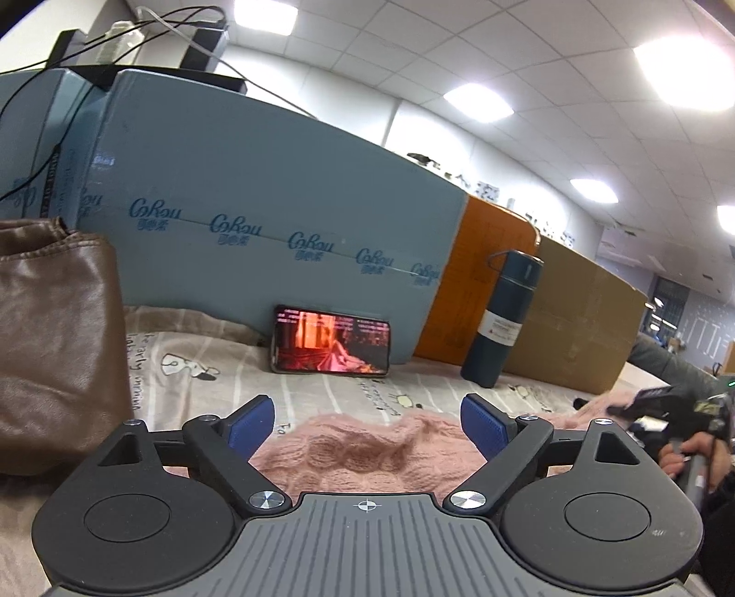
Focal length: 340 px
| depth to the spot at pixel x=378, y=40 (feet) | 7.8 |
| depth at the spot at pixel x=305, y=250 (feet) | 1.2 |
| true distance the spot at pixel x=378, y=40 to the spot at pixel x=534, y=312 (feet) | 10.0 |
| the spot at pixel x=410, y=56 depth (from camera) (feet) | 8.2 |
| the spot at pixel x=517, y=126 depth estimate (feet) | 10.6 |
